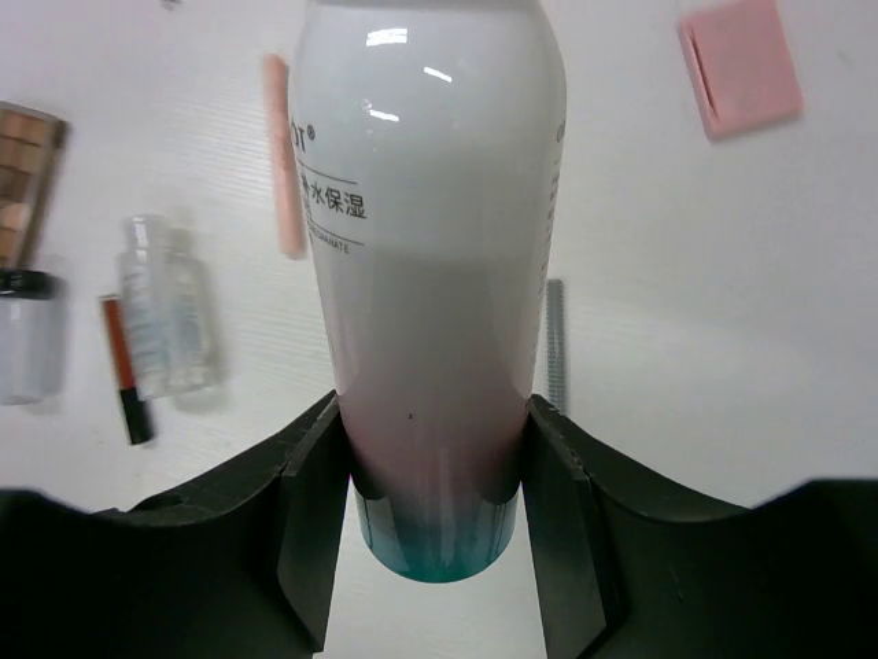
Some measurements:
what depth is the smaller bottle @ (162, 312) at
around 36.6 centimetres

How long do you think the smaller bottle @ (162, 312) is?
around 12.4 centimetres

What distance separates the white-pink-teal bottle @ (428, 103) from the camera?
around 7.2 centimetres

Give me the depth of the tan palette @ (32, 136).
around 37.6 centimetres

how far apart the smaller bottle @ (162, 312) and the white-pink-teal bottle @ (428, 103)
around 34.7 centimetres

